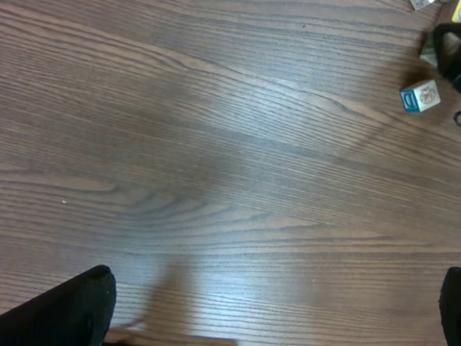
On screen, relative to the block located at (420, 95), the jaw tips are lower.
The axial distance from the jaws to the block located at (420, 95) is 30.7 cm.
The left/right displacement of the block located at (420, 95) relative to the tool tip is 17.7 cm right.
